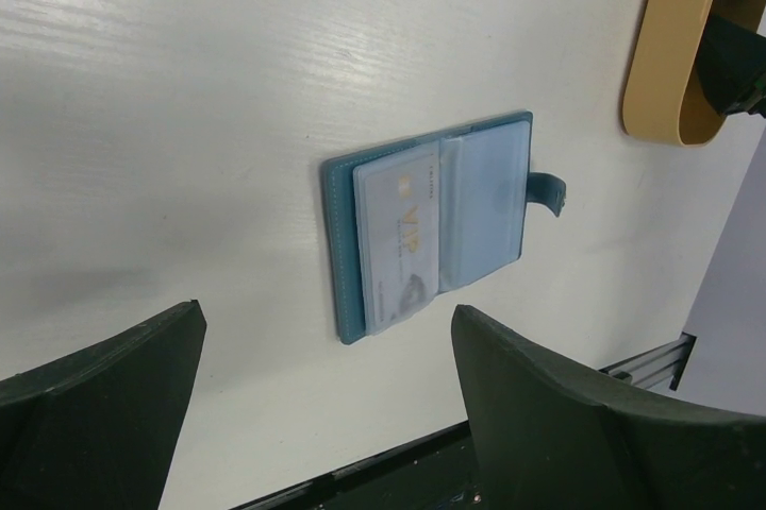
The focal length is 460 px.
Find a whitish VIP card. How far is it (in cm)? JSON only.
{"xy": [398, 181], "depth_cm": 23.7}
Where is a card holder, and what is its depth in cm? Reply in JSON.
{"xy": [488, 185], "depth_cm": 28.2}
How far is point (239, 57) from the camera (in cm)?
18.2
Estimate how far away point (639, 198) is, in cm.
43.6
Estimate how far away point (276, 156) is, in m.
0.204
